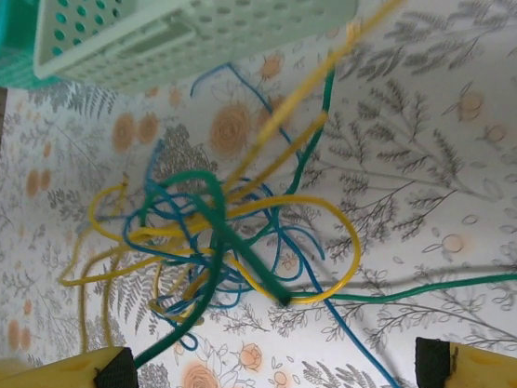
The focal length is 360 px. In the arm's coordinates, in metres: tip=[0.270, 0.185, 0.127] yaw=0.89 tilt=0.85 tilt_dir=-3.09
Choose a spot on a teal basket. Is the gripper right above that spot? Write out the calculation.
Teal basket: pixel (4, 22)
Going straight down, the gripper lands at: (412, 319)
Offset right in the image ≈ -0.264 m
Offset up in the image ≈ 0.224 m
Image right, in the arm's axes = (cos(yaw), sin(yaw)) = (cos(0.89), sin(0.89)) = (0.629, 0.777)
Image up, in the arm's axes = (-sin(yaw), cos(yaw)) = (-0.777, 0.629)
Move = offset right × image right + offset up × image up = -0.264 × (0.629, 0.777) + 0.224 × (-0.777, 0.629) = (-0.340, -0.064) m
Goal = tip + move = (0.270, 0.185) + (-0.340, -0.064) = (-0.070, 0.121) m
Distance to move = √((-0.340)² + (-0.064)²) = 0.346 m
Lined up (within 0.02 m)? 0.346 ≥ 0.02, so no
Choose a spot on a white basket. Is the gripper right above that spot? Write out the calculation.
White basket: pixel (124, 46)
Going straight down, the gripper lands at: (412, 319)
Offset right in the image ≈ -0.144 m
Offset up in the image ≈ 0.170 m
Image right, in the arm's axes = (cos(yaw), sin(yaw)) = (cos(0.89), sin(0.89)) = (0.629, 0.777)
Image up, in the arm's axes = (-sin(yaw), cos(yaw)) = (-0.777, 0.629)
Move = offset right × image right + offset up × image up = -0.144 × (0.629, 0.777) + 0.170 × (-0.777, 0.629) = (-0.223, -0.005) m
Goal = tip + move = (0.270, 0.185) + (-0.223, -0.005) = (0.047, 0.180) m
Distance to move = √((-0.223)² + (-0.005)²) = 0.223 m
Lined up (within 0.02 m)? 0.223 ≥ 0.02, so no
